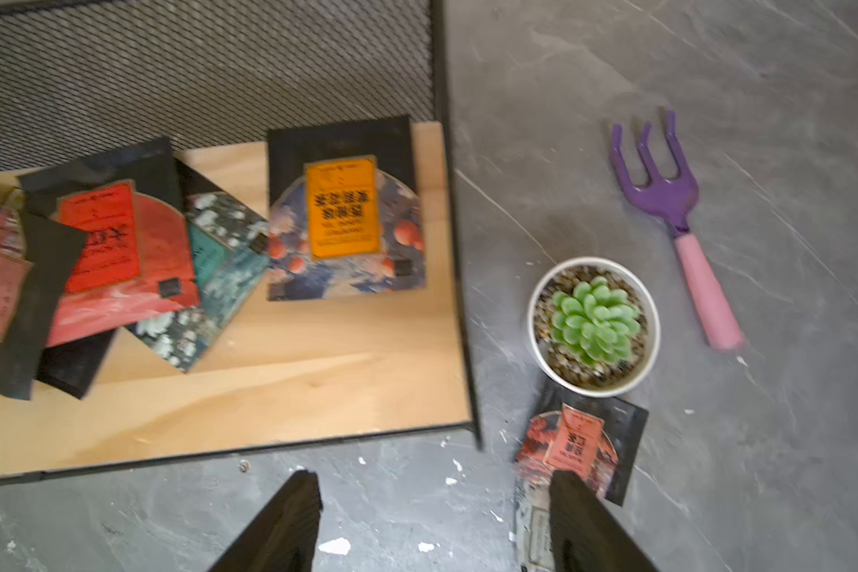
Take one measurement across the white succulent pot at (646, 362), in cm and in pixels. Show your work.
True span ≈ 9.3 cm
Edges: (526, 327), (660, 327)
Span in the image = 660 - 526 = 134 px
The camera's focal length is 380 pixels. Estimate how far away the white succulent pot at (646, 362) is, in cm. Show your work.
Distance = focal length * true span / span in the image = 380 * 9.3 / 134 = 26.4 cm
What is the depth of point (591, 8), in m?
0.420
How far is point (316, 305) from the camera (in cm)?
19.4
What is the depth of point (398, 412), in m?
0.185
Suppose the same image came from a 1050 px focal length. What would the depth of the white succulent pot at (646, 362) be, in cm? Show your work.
Distance = focal length * true span / span in the image = 1050 * 9.3 / 134 = 72.9 cm
